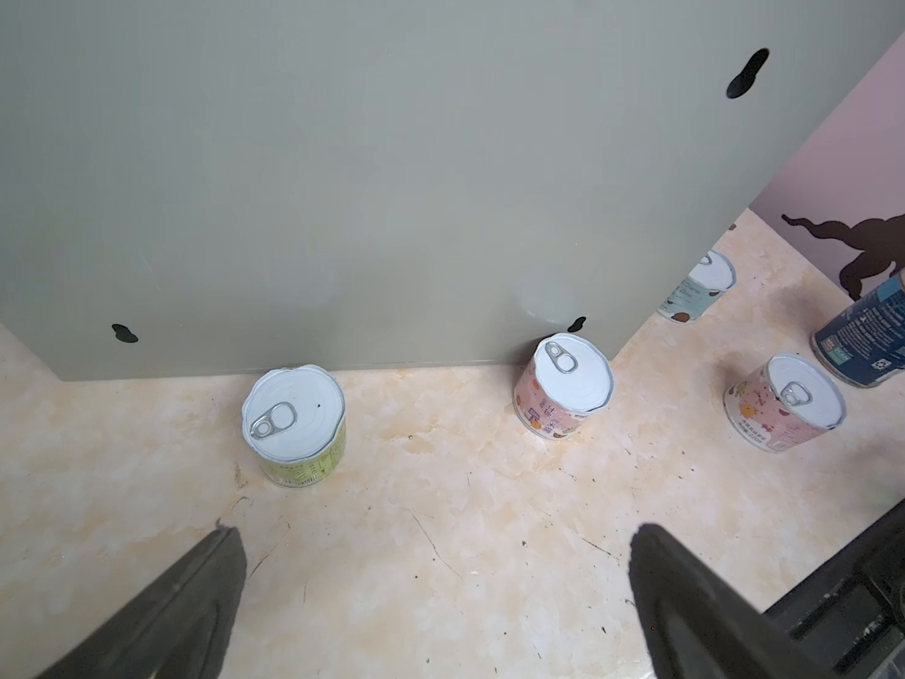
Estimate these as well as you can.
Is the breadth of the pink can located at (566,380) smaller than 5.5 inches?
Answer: yes
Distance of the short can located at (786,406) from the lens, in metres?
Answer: 0.383 metres
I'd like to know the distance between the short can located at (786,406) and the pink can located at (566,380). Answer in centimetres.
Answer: 21.6 centimetres
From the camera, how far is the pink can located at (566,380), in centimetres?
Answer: 36.1 centimetres
